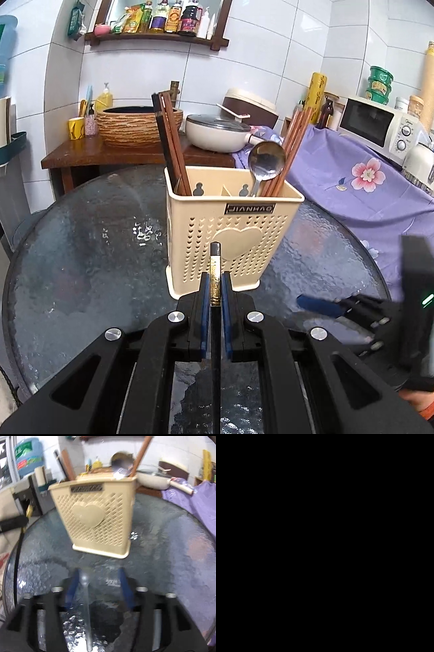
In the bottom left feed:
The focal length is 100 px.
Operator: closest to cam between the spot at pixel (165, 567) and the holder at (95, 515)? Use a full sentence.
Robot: Of the spot at pixel (165, 567) and the holder at (95, 515), the lower depth value goes to the holder at (95, 515).
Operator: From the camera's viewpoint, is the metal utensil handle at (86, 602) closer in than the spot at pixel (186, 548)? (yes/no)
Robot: yes
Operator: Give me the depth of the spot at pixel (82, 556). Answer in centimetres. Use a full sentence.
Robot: The spot at pixel (82, 556) is at a depth of 23cm.
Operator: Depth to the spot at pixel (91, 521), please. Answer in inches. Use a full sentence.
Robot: Looking through the camera, the spot at pixel (91, 521) is about 7in away.
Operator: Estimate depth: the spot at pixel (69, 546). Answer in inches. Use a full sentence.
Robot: The z-distance from the camera to the spot at pixel (69, 546) is 10in.
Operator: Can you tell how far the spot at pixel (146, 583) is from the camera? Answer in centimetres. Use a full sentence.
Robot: The distance from the camera to the spot at pixel (146, 583) is 17cm.
